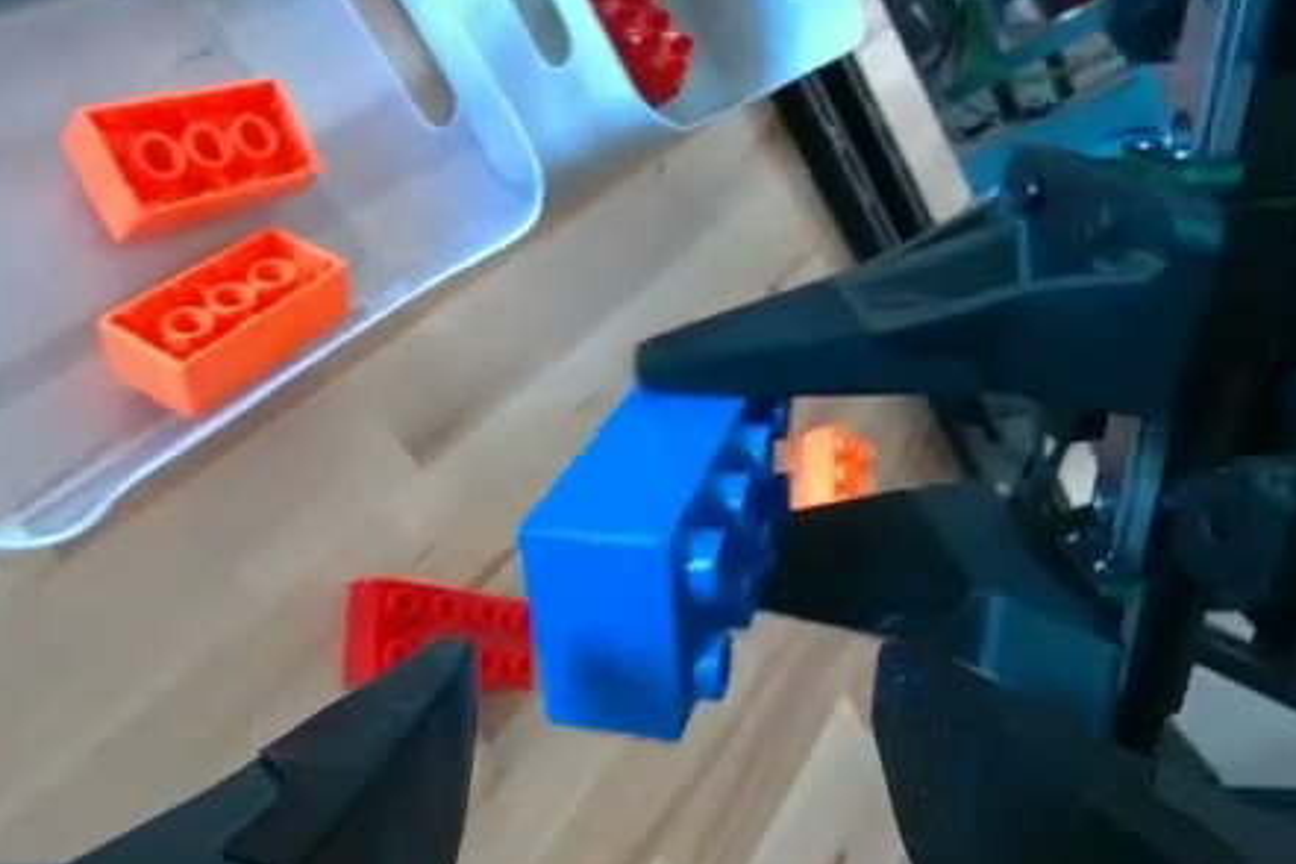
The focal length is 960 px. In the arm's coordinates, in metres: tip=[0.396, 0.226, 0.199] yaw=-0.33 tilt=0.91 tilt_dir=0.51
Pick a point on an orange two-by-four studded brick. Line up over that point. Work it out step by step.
Orange two-by-four studded brick: pixel (830, 459)
Spot straight below the gripper: (149, 752)
Gap right in the image ≈ 0.302 m
Gap up in the image ≈ 0.151 m
Image right, in the arm's axes = (cos(yaw), sin(yaw)) = (cos(-0.33), sin(-0.33)) = (0.946, -0.324)
Image up, in the arm's axes = (-sin(yaw), cos(yaw)) = (0.324, 0.946)
Move = gap right × image right + gap up × image up = 0.302 × (0.946, -0.324) + 0.151 × (0.324, 0.946) = (0.335, 0.045) m
New position = tip + move = (0.396, 0.226) + (0.335, 0.045) = (0.731, 0.271) m
Distance to move = √(0.335² + 0.045²) = 0.338 m
Lined up to begin with (within 0.02 m)? 0.338 ≥ 0.02, so no
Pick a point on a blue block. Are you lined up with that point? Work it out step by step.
Blue block: pixel (648, 530)
Spot straight below the gripper: (149, 752)
Gap right in the image ≈ 0.009 m
Gap up in the image ≈ 0.024 m
Image right, in the arm's axes = (cos(yaw), sin(yaw)) = (cos(-0.33), sin(-0.33)) = (0.946, -0.324)
Image up, in the arm's axes = (-sin(yaw), cos(yaw)) = (0.324, 0.946)
Move = gap right × image right + gap up × image up = 0.009 × (0.946, -0.324) + 0.024 × (0.324, 0.946) = (0.016, 0.020) m
New position = tip + move = (0.396, 0.226) + (0.016, 0.020) = (0.412, 0.246) m
Distance to move = √(0.016² + 0.020²) = 0.026 m
Lined up (within 0.02 m)? 0.026 ≥ 0.02, so no
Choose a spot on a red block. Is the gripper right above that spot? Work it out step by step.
Red block: pixel (401, 612)
Spot straight below the gripper: (149, 752)
Gap right in the image ≈ 0.065 m
Gap up in the image ≈ 0.044 m
Image right, in the arm's axes = (cos(yaw), sin(yaw)) = (cos(-0.33), sin(-0.33)) = (0.946, -0.324)
Image up, in the arm's axes = (-sin(yaw), cos(yaw)) = (0.324, 0.946)
Move = gap right × image right + gap up × image up = 0.065 × (0.946, -0.324) + 0.044 × (0.324, 0.946) = (0.076, 0.021) m
New position = tip + move = (0.396, 0.226) + (0.076, 0.021) = (0.472, 0.247) m
Distance to move = √(0.076² + 0.021²) = 0.079 m
Lined up (within 0.02 m)? 0.079 ≥ 0.02, so no
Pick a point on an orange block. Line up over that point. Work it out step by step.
Orange block: pixel (204, 336)
Spot straight below the gripper: (149, 752)
Gap right in the image ≈ -0.009 m, after correcting for the viewing angle (in raw pixels, the point is right of the landing spot)
Gap up in the image ≈ 0.111 m
Image right, in the arm's axes = (cos(yaw), sin(yaw)) = (cos(-0.33), sin(-0.33)) = (0.946, -0.324)
Image up, in the arm's axes = (-sin(yaw), cos(yaw)) = (0.324, 0.946)
Move = gap right × image right + gap up × image up = -0.009 × (0.946, -0.324) + 0.111 × (0.324, 0.946) = (0.027, 0.108) m
New position = tip + move = (0.396, 0.226) + (0.027, 0.108) = (0.423, 0.334) m
Distance to move = √(0.027² + 0.108²) = 0.111 m
Lined up to begin with (within 0.02 m)? 0.111 ≥ 0.02, so no
